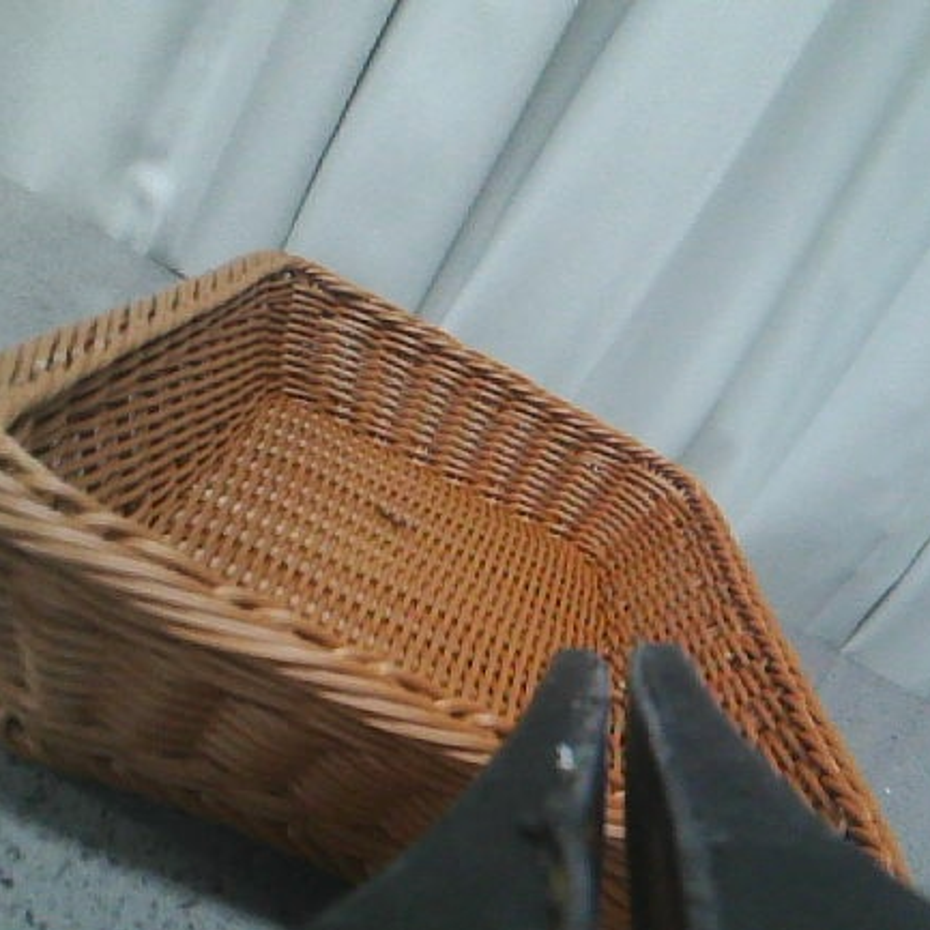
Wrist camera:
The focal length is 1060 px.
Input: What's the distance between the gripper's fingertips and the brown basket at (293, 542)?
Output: roughly 26.3 centimetres
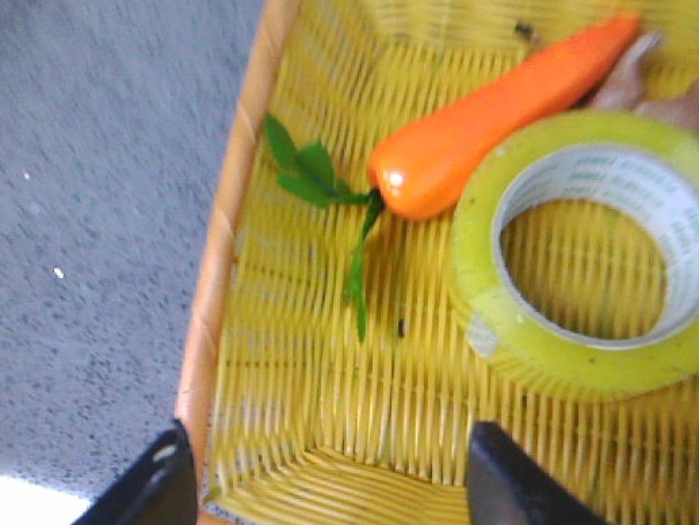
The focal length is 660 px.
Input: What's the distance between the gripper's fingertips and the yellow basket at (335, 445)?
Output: roughly 17.3 centimetres
